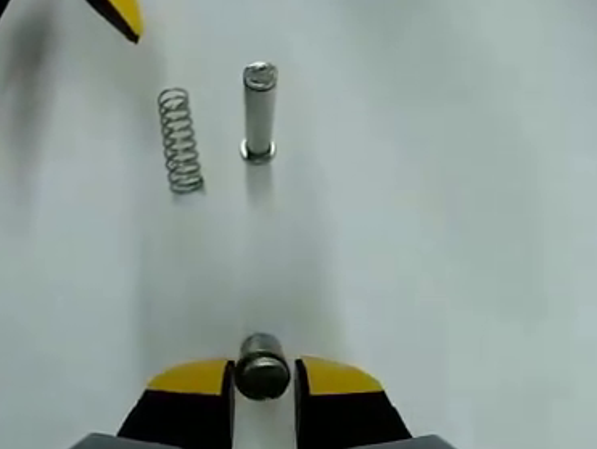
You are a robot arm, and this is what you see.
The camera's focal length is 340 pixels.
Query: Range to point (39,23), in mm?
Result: Approximately 168 millimeters.
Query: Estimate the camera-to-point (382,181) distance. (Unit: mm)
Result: Approximately 163 millimeters.
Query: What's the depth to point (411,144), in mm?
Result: Approximately 172 millimeters.
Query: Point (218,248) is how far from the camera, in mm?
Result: Approximately 144 millimeters.
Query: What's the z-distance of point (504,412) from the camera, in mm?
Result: Approximately 139 millimeters.
